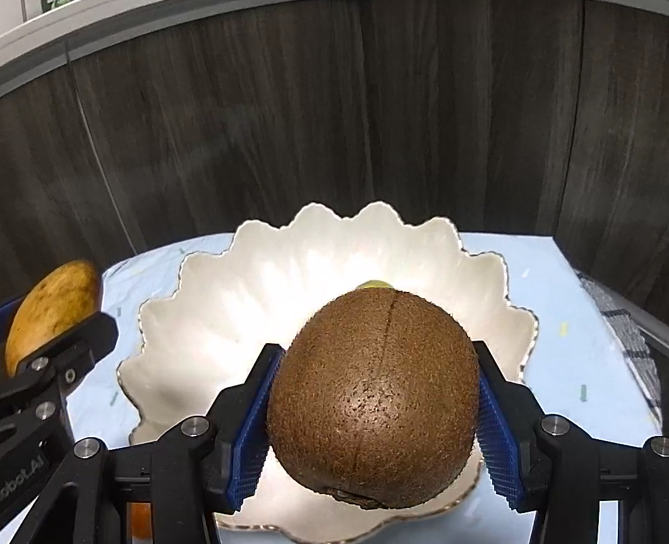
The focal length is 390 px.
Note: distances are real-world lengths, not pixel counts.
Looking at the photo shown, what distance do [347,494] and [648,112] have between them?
1.229 ft

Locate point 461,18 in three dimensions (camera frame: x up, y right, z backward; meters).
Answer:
(0.303, 0.146, -0.377)

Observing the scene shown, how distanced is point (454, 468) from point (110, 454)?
7.7 cm

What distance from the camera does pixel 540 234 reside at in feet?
1.416

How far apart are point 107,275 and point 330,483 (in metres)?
0.456

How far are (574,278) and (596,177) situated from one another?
0.112 metres

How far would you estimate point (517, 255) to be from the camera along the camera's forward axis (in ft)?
1.220

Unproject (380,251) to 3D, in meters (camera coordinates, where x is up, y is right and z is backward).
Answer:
(0.018, 0.041, -0.347)

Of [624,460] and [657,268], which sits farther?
[657,268]

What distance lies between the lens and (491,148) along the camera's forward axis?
0.441 m

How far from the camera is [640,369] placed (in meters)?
0.240

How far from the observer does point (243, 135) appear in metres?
0.553

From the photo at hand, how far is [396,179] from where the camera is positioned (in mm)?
652

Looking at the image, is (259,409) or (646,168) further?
(646,168)

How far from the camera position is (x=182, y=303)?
0.312 m

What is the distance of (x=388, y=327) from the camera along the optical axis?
3.49 inches

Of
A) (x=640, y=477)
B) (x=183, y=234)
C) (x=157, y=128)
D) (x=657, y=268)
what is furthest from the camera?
(x=183, y=234)

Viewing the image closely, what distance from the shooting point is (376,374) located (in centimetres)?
8.0

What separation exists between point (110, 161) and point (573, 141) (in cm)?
57.6

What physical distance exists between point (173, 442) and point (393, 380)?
48mm

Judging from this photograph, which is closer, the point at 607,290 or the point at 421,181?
the point at 607,290

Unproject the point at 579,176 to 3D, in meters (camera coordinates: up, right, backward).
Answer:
(0.099, 0.259, -0.346)

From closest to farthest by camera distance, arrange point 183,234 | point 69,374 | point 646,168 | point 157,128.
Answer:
1. point 69,374
2. point 646,168
3. point 157,128
4. point 183,234
